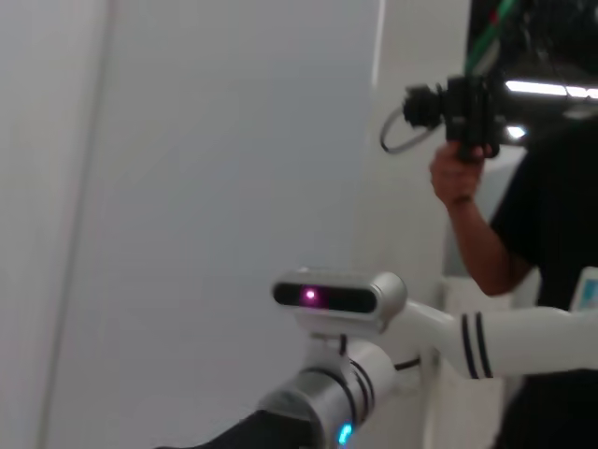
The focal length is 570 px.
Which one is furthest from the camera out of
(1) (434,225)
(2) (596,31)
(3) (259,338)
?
(1) (434,225)

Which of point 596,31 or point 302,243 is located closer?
point 302,243

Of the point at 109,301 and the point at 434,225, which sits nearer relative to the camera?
the point at 109,301

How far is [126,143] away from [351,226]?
13.27 inches

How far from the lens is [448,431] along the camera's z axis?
145.1 centimetres

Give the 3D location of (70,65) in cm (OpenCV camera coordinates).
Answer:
(-28.9, -21.1, 74.9)

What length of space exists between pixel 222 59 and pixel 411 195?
88.1 cm

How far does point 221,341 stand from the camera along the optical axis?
75.0 cm

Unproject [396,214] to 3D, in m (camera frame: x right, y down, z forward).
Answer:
(0.283, -0.034, 1.553)

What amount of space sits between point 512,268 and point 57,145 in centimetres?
69.7

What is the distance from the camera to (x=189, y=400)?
748 mm

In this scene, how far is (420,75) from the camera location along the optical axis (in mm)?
1654

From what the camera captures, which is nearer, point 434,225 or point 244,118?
point 244,118

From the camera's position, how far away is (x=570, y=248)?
78.5cm

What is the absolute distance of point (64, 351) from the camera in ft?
2.520

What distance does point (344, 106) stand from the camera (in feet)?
2.508

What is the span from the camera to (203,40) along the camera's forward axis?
0.813 m

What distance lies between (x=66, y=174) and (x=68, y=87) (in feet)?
0.370

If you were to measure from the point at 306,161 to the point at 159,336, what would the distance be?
0.304 metres

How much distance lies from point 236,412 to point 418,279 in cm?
89.6

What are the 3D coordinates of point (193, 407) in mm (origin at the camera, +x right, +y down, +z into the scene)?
(-129, 235, 747)

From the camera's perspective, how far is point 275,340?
2.433 ft

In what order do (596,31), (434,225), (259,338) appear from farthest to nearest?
(434,225)
(596,31)
(259,338)
